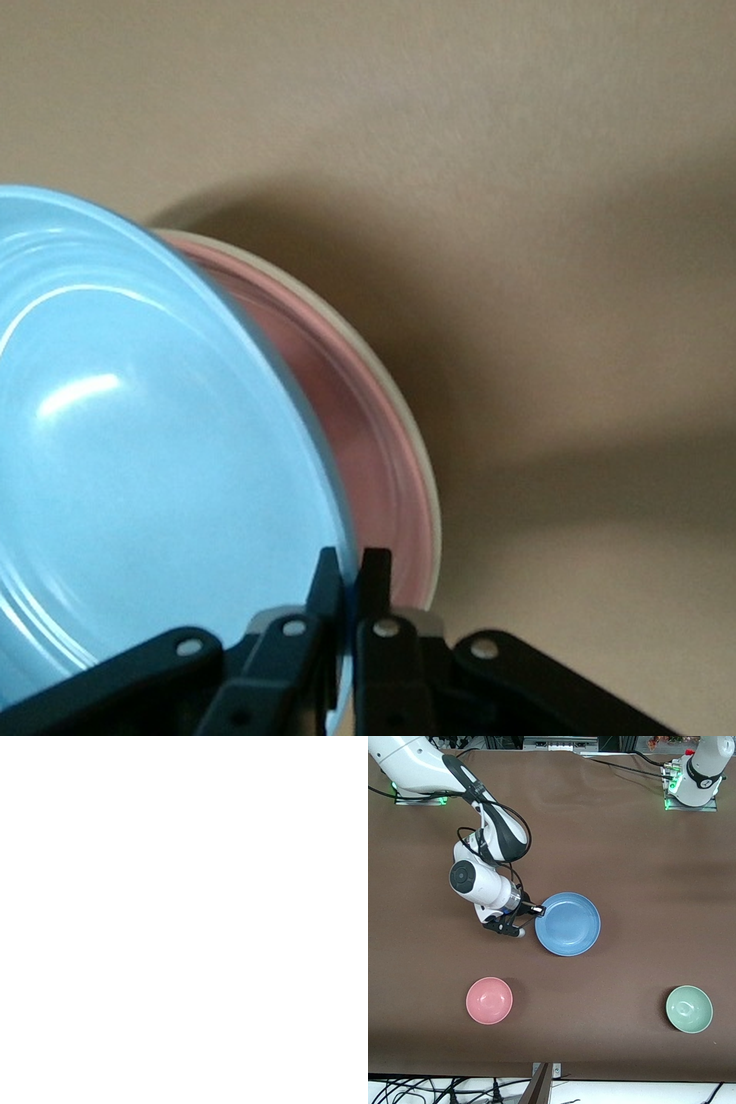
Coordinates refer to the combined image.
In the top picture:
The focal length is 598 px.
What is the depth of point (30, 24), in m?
0.225
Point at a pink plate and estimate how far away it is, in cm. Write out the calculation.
Position in the image: (356, 406)
Endpoints: (237, 249), (439, 563)
Size in pixels = sqrt((439 - 237)^2 + (563 - 249)^2) = 373 px
Actual size ≈ 11.5 cm
Depth = focal length * actual size / size in pixels = 598 * 11.5 / 373 = 18.4 cm
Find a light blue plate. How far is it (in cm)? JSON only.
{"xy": [102, 444], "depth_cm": 19.5}
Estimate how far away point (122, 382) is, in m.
0.186
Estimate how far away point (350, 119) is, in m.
0.191
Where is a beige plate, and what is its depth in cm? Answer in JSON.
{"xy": [419, 459], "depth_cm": 17.6}
